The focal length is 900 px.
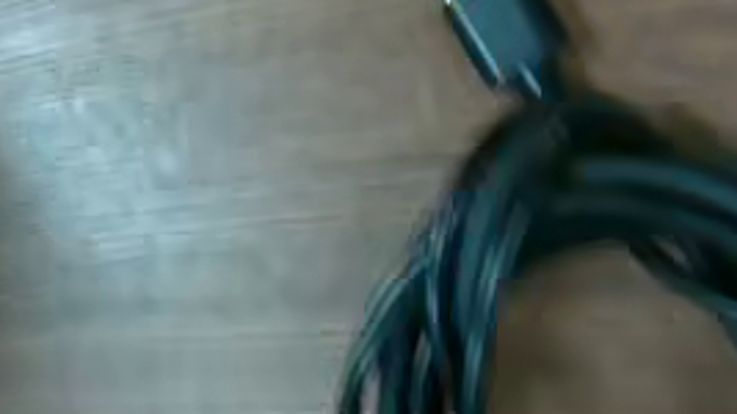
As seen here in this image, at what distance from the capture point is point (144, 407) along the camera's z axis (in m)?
0.178

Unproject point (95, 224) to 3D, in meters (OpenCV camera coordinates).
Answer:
(-0.057, 0.004, 0.179)

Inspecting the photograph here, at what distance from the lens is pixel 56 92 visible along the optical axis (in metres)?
0.181

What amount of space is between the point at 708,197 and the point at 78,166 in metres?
0.116

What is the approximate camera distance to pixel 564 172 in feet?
0.471

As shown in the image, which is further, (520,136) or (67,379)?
(67,379)

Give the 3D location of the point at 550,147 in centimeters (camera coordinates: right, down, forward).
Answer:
(2.7, -0.9, 14.5)

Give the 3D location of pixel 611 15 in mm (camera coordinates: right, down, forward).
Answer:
(38, -31, 152)

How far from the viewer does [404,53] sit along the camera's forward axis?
161mm

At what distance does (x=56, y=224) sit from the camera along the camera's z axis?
0.182 meters

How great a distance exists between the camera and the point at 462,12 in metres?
0.152

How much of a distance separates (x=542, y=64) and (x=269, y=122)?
5.0cm

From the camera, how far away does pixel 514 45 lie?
0.150 metres

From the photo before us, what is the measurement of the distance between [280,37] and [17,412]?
9.9 centimetres

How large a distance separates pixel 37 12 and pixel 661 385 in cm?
13.8

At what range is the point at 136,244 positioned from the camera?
0.580 ft

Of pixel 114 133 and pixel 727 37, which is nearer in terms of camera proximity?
pixel 727 37

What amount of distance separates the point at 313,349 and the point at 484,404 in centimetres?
3.4

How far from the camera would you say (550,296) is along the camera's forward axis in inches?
6.14

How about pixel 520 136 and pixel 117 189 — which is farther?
pixel 117 189

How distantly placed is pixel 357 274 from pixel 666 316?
0.051m
